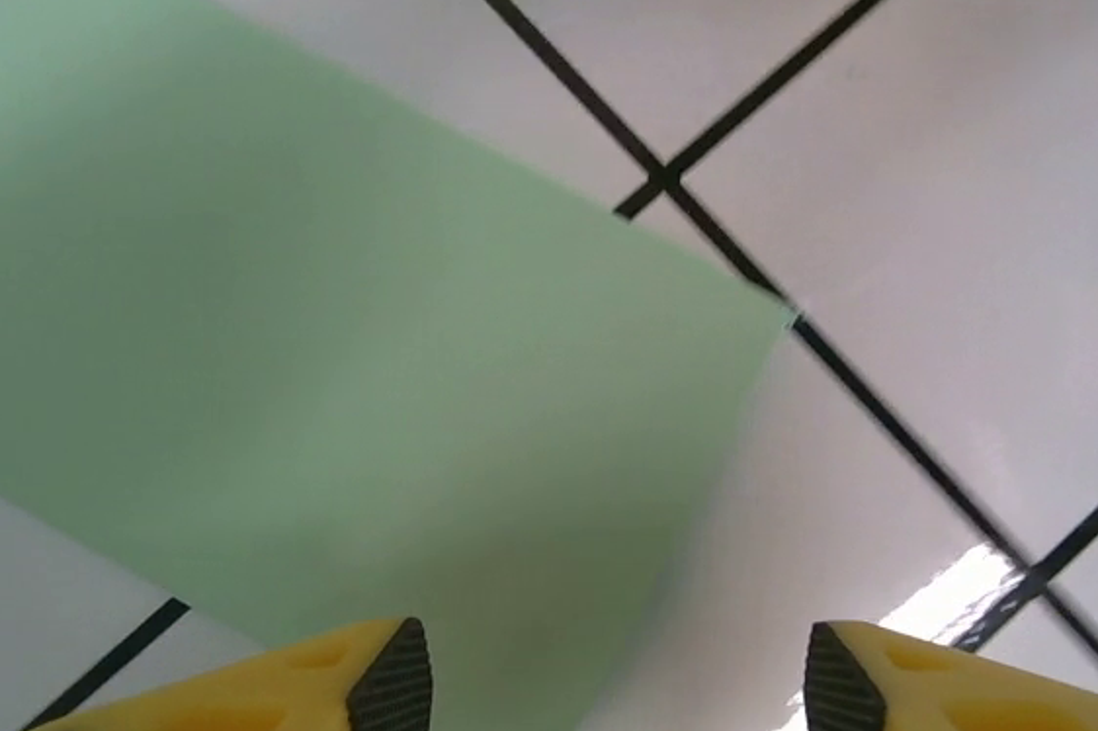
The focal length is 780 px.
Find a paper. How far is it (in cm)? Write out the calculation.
Location: (338, 350)
Edges: (150, 579), (401, 104)
Size in pixels = √((401 − 150)² + (579 − 104)²) = 537 px
Real size ≈ 10.0 cm
Distance = focal length × real size / size in pixels = 780 × 10.0 / 537 = 14.5 cm
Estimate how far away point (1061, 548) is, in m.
0.139
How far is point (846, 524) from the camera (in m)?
0.140
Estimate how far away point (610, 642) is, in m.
0.139
